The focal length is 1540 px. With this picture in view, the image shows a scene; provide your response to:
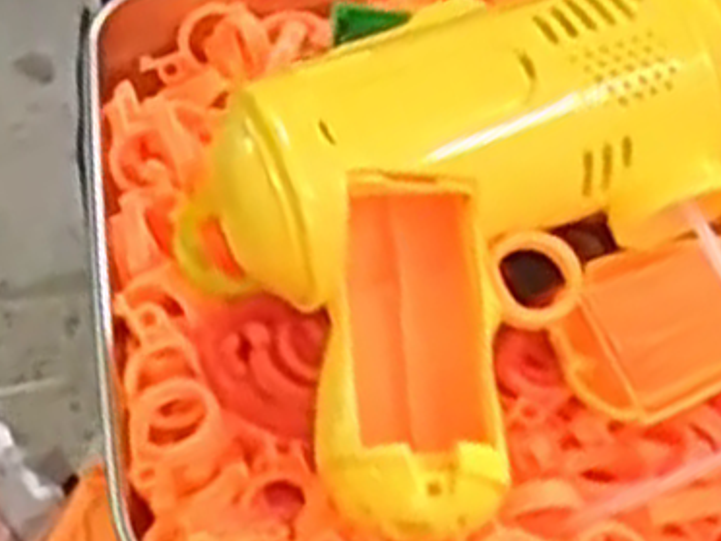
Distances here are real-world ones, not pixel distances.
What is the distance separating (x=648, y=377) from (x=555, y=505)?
4.2 centimetres

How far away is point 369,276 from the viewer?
0.381 m

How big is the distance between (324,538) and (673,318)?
108 mm

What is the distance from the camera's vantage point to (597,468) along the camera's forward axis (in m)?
0.404

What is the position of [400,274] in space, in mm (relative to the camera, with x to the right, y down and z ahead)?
(10, 1, 378)

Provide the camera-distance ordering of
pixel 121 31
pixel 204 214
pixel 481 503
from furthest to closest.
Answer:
pixel 121 31, pixel 204 214, pixel 481 503

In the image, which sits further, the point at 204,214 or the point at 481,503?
the point at 204,214

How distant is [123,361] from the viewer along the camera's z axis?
1.302ft

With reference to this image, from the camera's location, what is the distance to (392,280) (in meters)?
0.380

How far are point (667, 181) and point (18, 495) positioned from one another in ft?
0.933

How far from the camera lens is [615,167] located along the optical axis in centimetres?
38.1

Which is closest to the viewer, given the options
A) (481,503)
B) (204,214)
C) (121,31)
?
(481,503)

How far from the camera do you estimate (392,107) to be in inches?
14.36

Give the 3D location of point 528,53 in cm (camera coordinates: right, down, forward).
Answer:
(4.0, -5.2, 37.2)

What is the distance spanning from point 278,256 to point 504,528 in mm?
86

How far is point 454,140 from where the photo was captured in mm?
368

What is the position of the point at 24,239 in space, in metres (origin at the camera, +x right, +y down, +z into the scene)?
(-0.317, -0.029, 1.429)

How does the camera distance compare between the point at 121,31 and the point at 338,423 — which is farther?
the point at 121,31

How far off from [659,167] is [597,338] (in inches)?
1.80

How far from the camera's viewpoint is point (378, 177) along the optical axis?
36.0 centimetres

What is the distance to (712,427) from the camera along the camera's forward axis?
1.353 ft

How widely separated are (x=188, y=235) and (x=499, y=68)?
0.094 metres
